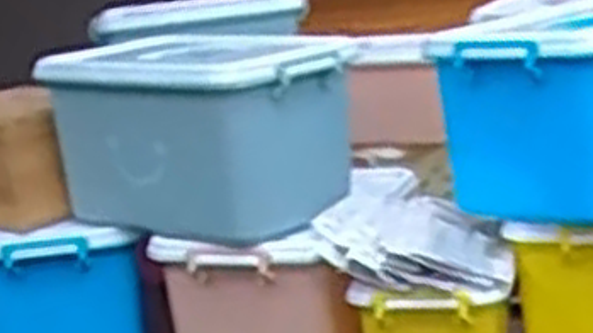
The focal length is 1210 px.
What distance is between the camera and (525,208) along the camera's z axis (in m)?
1.502

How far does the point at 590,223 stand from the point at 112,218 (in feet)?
2.110

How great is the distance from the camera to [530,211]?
1501mm

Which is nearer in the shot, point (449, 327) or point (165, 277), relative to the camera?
point (449, 327)

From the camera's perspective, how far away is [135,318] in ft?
5.731

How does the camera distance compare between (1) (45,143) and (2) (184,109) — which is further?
(1) (45,143)

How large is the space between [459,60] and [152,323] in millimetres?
601

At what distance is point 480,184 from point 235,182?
12.21 inches

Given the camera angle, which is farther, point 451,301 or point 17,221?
point 17,221

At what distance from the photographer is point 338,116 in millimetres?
1600

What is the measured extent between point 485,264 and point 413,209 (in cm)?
16.3

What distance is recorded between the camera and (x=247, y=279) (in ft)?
5.218

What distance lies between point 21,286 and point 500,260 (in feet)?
2.212

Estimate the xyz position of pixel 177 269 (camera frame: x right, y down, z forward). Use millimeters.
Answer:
(-160, 138, 1623)

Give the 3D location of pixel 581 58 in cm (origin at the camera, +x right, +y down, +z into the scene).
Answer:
(32.6, -12.3, 139.7)

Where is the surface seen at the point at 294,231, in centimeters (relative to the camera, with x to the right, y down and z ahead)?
(-0.2, 8.5, 157.0)

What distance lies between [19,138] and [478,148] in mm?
644

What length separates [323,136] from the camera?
1.581 meters

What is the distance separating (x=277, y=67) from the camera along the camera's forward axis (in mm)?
1486

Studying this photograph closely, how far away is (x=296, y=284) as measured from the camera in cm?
156.6

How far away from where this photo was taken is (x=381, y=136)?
2328 mm
